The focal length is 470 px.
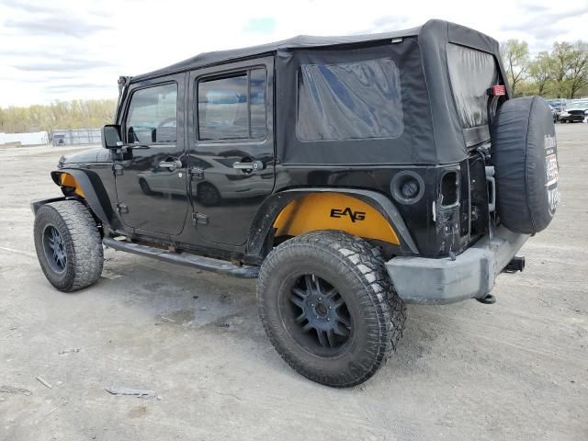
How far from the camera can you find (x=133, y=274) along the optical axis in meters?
5.16

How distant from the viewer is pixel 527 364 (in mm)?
2990

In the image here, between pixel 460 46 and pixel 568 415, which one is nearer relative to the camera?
pixel 568 415

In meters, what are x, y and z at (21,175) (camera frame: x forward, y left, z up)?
(16.64, 9.55, 1.60)

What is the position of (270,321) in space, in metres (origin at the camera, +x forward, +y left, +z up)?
(3.02, 0.15, -0.64)

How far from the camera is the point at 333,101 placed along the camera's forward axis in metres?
2.82

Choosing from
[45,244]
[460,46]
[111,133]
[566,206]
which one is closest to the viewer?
[460,46]

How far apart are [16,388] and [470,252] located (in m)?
2.90

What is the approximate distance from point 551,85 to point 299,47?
6331 centimetres

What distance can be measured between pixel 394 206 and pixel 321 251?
48cm

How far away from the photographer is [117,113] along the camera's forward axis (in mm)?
4297

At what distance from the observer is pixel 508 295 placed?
4.04 m

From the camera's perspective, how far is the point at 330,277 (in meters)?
2.68

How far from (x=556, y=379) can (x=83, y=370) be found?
2.98 m

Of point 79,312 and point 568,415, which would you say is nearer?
point 568,415

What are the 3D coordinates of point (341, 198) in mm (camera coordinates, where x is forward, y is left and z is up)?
(2947, -294, 134)

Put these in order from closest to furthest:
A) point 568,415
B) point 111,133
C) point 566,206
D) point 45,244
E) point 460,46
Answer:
point 568,415 < point 460,46 < point 111,133 < point 45,244 < point 566,206

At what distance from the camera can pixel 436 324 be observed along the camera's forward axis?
142 inches

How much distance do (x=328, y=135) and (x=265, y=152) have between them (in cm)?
46

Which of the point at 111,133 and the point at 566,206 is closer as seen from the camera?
the point at 111,133

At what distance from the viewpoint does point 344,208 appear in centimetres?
294

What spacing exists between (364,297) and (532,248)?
11.5 feet

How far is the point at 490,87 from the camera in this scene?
3.37 meters
